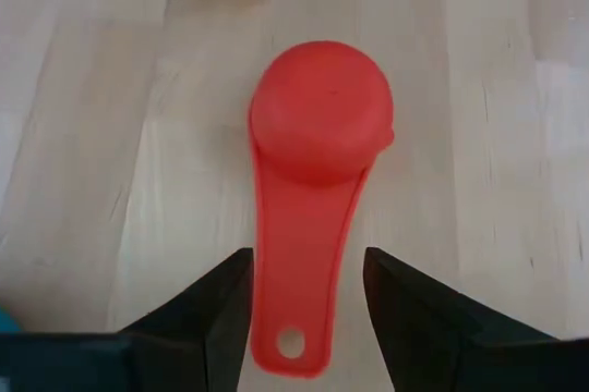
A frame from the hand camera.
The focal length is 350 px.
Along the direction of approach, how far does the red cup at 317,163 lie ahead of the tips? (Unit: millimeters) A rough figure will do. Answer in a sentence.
I'd say 38 mm.
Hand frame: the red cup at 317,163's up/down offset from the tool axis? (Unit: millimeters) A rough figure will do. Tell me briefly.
A correction of 21 mm up.
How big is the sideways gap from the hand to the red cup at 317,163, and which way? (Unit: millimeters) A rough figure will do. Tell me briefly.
6 mm to the right, approximately.
